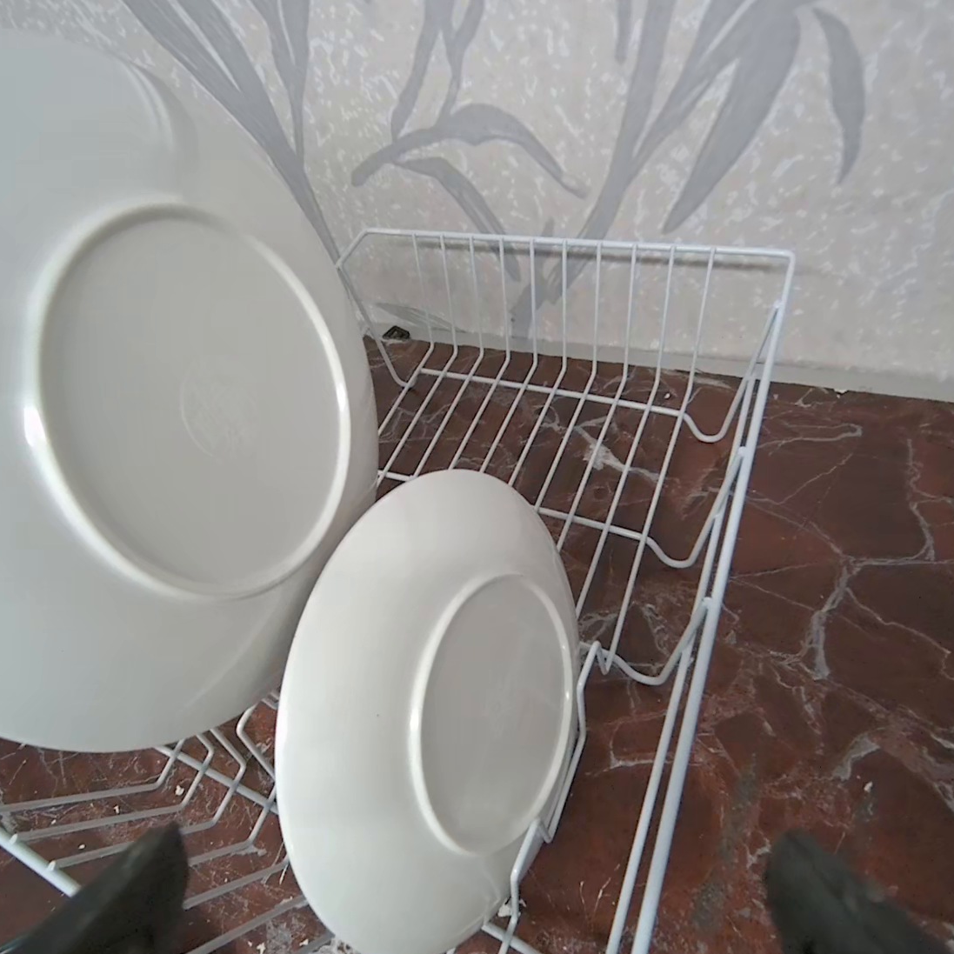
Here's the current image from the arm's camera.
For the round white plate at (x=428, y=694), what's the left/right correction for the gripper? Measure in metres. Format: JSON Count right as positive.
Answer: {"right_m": -0.012}
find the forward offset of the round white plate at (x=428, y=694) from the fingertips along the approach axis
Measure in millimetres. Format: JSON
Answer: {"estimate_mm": 103}
